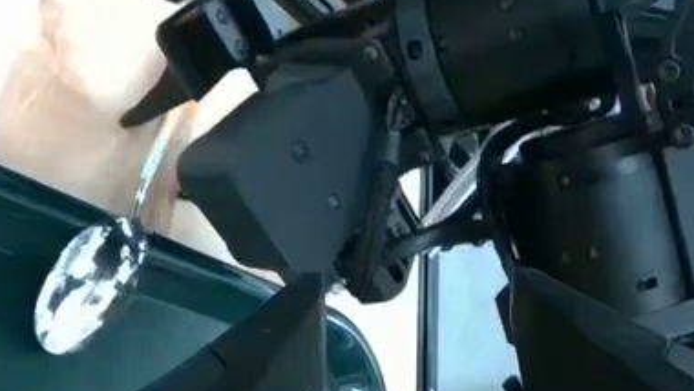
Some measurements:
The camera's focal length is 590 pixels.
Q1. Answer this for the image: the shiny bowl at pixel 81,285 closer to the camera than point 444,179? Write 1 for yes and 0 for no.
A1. 1

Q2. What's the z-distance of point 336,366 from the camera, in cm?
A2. 35.5 centimetres

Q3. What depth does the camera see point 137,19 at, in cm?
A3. 29.4 centimetres

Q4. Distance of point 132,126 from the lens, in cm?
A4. 27.8 centimetres

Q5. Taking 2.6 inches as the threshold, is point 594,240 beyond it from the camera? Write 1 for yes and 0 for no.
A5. 1

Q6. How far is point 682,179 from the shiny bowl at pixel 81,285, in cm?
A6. 20.2 centimetres

